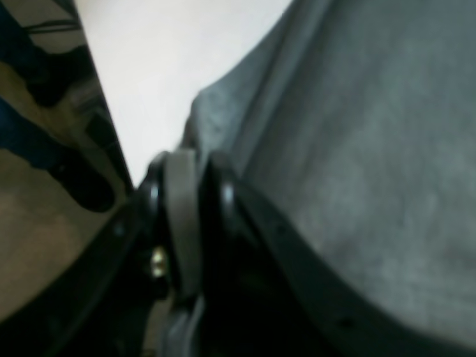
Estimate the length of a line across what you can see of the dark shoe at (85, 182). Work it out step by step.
Real size ≈ 9.3 cm
Edge pixels: (72, 196), (97, 172)
Size in pixels = √((97 - 72)² + (196 - 172)²) = 35 px
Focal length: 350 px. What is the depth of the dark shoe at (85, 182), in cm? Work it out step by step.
Depth = focal length · real size / size in pixels = 350 · 9.3 / 35 = 93.0 cm
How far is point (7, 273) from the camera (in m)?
0.988
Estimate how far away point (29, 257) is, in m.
0.985
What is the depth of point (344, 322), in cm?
5.6
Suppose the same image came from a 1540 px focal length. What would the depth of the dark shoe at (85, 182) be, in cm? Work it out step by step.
Depth = focal length · real size / size in pixels = 1540 · 9.3 / 35 = 409.2 cm
